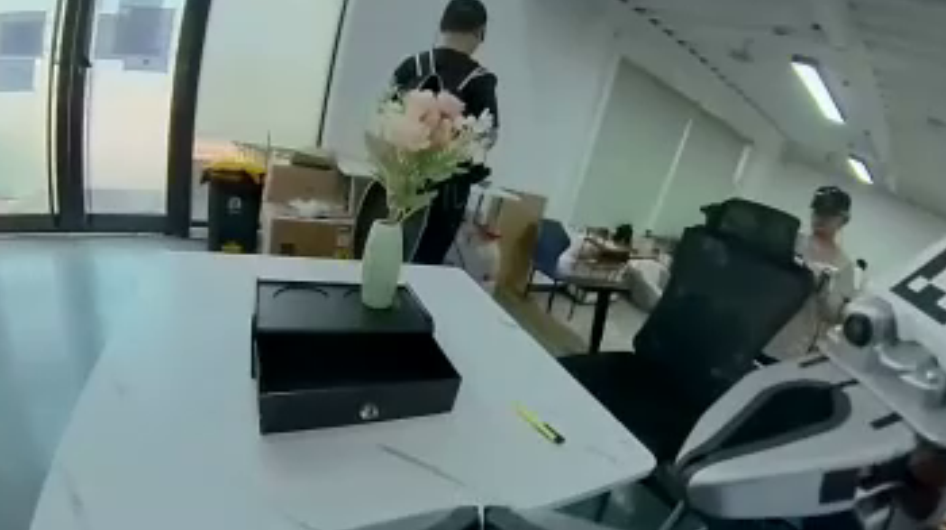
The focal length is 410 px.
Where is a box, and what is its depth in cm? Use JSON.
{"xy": [352, 360], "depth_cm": 53.4}
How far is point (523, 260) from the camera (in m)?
3.696
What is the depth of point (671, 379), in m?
1.425
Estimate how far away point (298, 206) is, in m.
2.237
